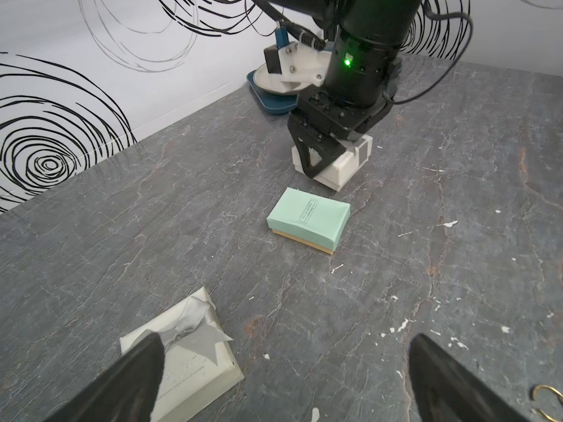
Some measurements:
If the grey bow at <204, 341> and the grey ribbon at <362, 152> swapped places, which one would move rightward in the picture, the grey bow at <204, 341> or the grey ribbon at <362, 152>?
the grey bow
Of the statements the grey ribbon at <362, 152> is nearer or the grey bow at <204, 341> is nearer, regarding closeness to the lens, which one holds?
the grey bow is nearer
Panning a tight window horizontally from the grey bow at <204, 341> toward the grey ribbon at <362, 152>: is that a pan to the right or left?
right
